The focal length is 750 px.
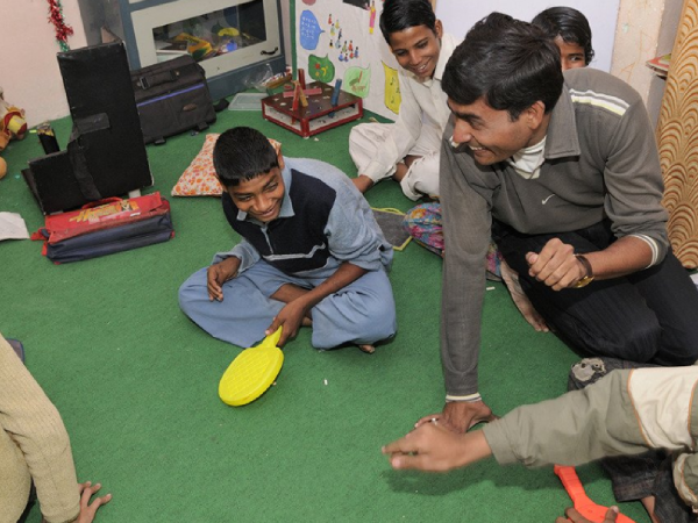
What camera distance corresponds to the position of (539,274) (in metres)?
1.67

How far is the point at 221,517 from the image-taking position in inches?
76.9

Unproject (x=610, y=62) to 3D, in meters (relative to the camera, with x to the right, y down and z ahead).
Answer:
(0.99, -0.75, 2.83)

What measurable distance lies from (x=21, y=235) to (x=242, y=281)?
1.16 metres

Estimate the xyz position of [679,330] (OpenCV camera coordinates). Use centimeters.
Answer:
(94, 20, 213)

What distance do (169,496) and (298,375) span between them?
0.56m

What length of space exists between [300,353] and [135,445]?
596 millimetres

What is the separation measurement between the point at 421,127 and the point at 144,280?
1.38m

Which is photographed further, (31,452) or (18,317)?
(18,317)

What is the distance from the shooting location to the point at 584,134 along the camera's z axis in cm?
192

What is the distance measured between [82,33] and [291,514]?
10.1 feet

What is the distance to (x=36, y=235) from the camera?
122 inches

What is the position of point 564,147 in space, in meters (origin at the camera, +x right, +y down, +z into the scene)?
(0.54, -0.29, 1.89)

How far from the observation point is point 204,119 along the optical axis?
12.9 feet

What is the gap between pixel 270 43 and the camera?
4395 mm

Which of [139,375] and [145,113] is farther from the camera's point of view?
[145,113]

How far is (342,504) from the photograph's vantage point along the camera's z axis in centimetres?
197

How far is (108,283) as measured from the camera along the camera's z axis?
283 centimetres

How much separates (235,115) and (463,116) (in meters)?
2.57

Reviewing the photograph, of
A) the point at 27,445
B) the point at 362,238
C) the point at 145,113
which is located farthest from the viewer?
the point at 145,113

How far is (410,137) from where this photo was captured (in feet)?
10.8

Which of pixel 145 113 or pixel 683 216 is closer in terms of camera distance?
pixel 683 216

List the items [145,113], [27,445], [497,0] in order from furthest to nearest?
[145,113]
[497,0]
[27,445]
